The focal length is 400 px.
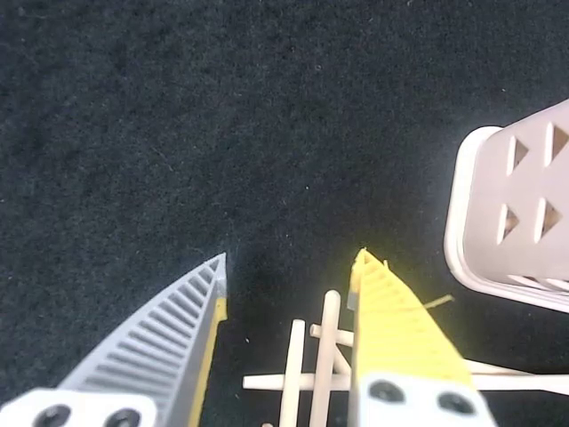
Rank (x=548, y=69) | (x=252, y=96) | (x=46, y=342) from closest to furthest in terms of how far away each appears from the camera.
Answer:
(x=46, y=342) < (x=252, y=96) < (x=548, y=69)

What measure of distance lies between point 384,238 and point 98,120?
0.120 m

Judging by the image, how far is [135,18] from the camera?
0.157 meters

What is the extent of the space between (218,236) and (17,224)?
0.068 m

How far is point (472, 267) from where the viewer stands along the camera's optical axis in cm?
16.2

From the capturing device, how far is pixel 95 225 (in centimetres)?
14.4

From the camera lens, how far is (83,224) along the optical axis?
0.469 feet

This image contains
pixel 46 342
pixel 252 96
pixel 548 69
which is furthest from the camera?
pixel 548 69

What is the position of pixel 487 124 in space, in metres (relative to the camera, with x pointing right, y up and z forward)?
(0.096, 0.038, 0.183)

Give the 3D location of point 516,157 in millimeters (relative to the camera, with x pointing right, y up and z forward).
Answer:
(87, 18, 146)

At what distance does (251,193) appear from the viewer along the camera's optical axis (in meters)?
0.157

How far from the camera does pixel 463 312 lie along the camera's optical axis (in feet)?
0.551

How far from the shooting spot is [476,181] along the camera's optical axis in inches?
6.56

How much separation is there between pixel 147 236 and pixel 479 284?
0.133 m

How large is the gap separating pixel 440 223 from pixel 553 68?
102 millimetres

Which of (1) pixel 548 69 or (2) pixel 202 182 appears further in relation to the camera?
(1) pixel 548 69

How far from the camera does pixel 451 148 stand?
178 mm

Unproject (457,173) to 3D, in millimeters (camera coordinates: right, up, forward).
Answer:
(78, 15, 173)

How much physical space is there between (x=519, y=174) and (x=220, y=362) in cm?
12.5

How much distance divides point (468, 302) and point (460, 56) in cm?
11.0

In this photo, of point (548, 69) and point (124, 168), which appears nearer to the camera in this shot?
point (124, 168)

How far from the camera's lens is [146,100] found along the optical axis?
6.05 inches

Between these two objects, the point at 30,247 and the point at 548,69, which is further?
the point at 548,69
